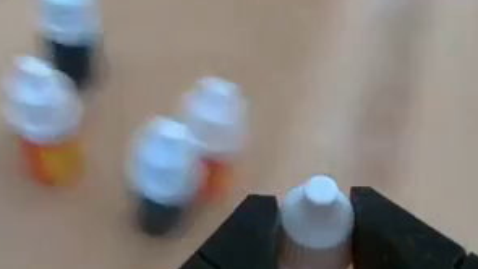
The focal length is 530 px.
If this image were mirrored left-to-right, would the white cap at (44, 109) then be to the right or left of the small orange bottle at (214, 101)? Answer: right
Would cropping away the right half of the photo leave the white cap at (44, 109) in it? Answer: yes
